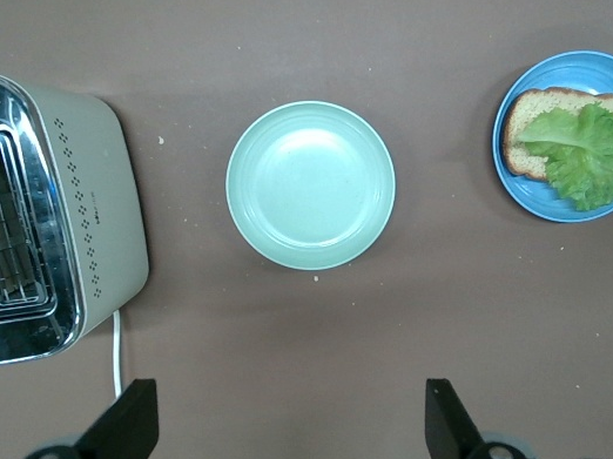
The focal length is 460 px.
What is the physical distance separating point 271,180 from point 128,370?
0.32m

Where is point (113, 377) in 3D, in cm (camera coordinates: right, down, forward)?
(-25.2, 19.3, 60.6)

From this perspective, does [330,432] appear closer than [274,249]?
No

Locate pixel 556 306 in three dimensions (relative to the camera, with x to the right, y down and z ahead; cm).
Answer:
(32.3, 10.0, 57.7)

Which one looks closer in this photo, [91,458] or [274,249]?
[91,458]

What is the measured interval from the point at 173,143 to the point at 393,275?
317 millimetres

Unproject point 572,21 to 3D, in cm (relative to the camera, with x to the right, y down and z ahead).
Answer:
(31.4, -24.5, 51.5)

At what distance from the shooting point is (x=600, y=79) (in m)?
0.52

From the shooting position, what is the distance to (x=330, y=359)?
597mm

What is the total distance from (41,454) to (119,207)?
0.42 meters

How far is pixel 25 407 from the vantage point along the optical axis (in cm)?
61.9

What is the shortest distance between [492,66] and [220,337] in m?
0.48

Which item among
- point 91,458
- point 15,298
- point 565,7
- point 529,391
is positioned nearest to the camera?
point 91,458

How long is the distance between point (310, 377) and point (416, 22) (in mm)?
461

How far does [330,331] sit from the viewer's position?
0.59 metres

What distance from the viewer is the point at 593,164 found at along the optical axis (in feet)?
1.64

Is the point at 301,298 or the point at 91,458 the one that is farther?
the point at 301,298

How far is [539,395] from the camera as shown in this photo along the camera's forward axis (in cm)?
60.0

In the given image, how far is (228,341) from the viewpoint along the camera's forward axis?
1.954 ft

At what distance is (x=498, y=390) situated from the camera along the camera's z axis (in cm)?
60.0

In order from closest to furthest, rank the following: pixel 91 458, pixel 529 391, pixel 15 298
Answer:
pixel 91 458 < pixel 15 298 < pixel 529 391

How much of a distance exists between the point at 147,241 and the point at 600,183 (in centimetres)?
54.4

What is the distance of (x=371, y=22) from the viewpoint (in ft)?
1.71
